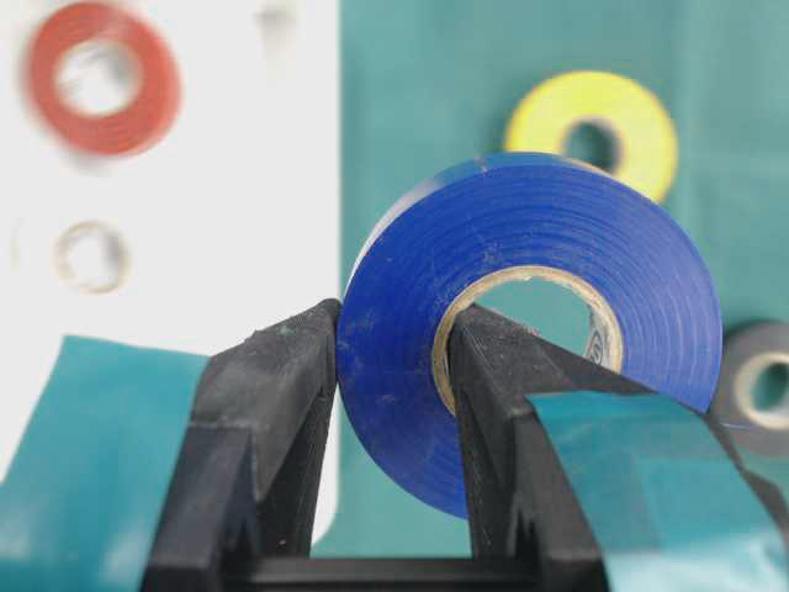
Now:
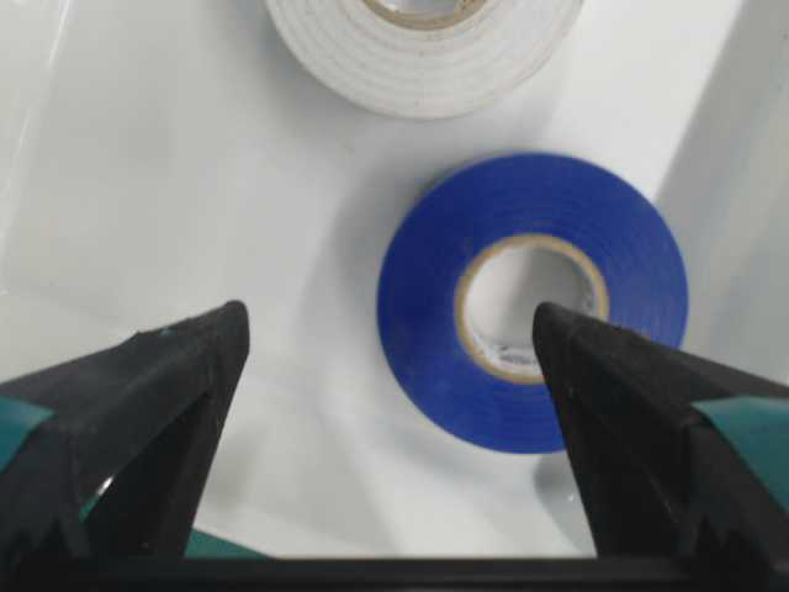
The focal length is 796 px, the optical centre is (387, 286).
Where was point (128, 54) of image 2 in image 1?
out of view
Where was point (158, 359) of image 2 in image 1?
on the gripper
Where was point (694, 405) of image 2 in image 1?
on the gripper
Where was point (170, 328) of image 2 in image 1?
on the gripper
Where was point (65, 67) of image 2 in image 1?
out of view
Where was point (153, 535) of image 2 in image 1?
on the gripper
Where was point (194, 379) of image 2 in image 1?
on the gripper
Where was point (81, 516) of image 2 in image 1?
on the gripper
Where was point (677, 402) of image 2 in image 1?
on the gripper
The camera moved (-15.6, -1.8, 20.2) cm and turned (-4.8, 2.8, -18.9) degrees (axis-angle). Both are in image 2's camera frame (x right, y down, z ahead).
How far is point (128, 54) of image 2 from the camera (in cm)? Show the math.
Same point in image 1: out of view, so can't triangulate
Estimated depth ≈ 20.5 cm
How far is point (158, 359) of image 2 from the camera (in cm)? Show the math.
Same point in image 1: it moves with the camera, so can't triangulate
Estimated depth ≈ 12.2 cm
